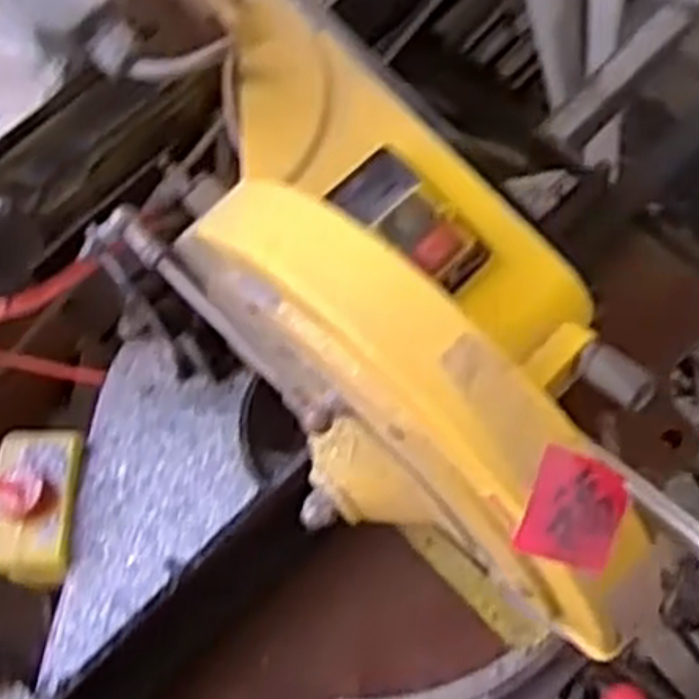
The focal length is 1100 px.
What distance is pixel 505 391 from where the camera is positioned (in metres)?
0.485

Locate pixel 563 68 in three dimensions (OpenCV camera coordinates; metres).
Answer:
(0.198, -0.260, 0.996)

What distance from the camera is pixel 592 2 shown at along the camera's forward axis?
0.970m

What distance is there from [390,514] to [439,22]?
1.200 m

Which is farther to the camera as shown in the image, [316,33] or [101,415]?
[101,415]

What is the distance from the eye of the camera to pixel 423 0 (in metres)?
1.642

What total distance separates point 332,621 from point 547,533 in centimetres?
33.1

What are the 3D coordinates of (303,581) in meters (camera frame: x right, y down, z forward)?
(-0.032, 0.165, 0.794)

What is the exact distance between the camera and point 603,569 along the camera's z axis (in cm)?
51.6

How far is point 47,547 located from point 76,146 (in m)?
0.325

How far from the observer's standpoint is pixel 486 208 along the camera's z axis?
629mm

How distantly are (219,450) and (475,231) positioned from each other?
0.934 feet

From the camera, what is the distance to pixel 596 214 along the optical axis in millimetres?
857

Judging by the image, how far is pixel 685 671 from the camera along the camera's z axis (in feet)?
4.543

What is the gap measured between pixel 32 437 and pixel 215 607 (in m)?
0.198

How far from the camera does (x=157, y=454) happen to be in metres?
0.830

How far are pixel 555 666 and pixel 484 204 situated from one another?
34.8 cm

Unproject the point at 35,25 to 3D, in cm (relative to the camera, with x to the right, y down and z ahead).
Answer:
(-16.7, -17.2, 57.9)

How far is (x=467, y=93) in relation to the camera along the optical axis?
169.6cm
